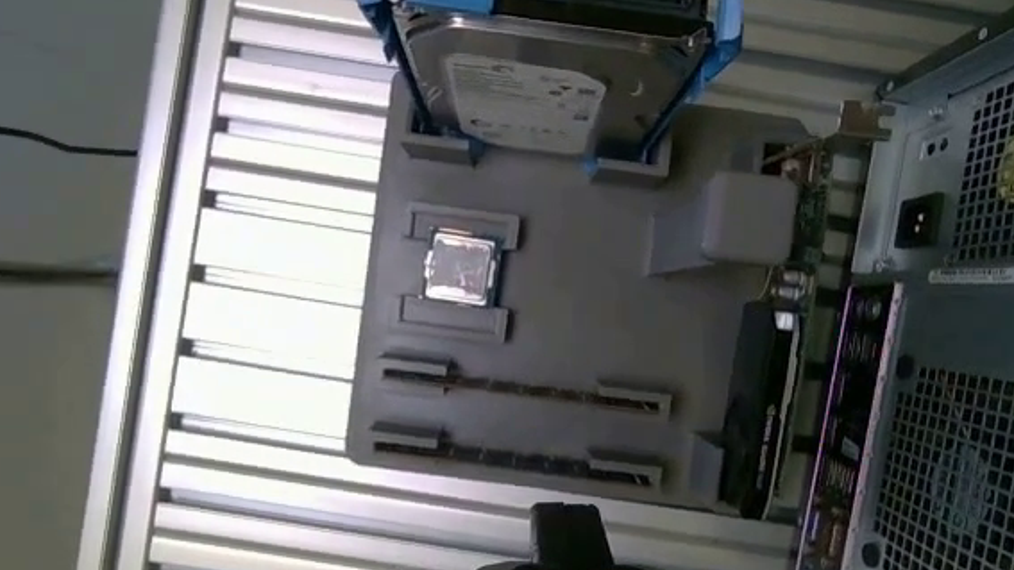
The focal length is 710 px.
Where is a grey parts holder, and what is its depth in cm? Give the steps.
Location: (583, 381)
Endpoints: (550, 489), (590, 173)
Size in pixels = sqrt((590 - 550)**2 + (489 - 173)**2) = 319 px
True size ~ 16.3 cm
Distance = focal length * true size / size in pixels = 710 * 16.3 / 319 = 36.3 cm
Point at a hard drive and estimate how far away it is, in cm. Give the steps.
Location: (533, 59)
Endpoints: (378, 32), (705, 85)
Size in pixels = sqrt((705 - 378)**2 + (85 - 32)**2) = 331 px
True size ~ 11.1 cm
Distance = focal length * true size / size in pixels = 710 * 11.1 / 331 = 23.8 cm
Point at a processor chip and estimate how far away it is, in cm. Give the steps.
Location: (462, 263)
Endpoints: (424, 262), (496, 273)
Size in pixels = sqrt((496 - 424)**2 + (273 - 262)**2) = 73 px
True size ~ 3.6 cm
Distance = focal length * true size / size in pixels = 710 * 3.6 / 73 = 35.0 cm
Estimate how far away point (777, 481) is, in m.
0.294
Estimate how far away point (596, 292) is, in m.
0.361
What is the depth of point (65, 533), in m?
1.155
